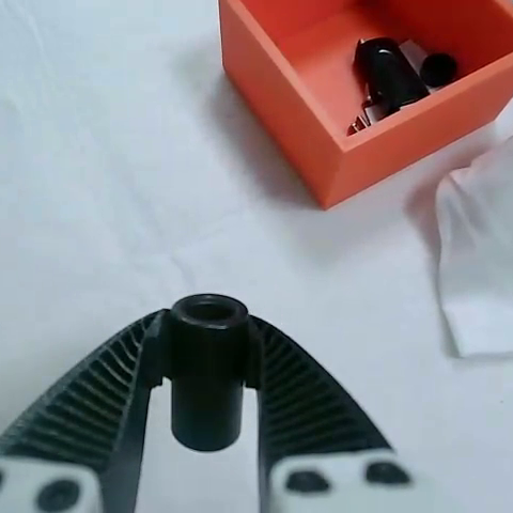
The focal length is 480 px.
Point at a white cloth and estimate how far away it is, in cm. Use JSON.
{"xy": [501, 257], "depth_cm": 19.6}
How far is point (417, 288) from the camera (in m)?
0.207
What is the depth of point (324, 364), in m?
0.199
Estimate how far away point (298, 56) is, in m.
0.251
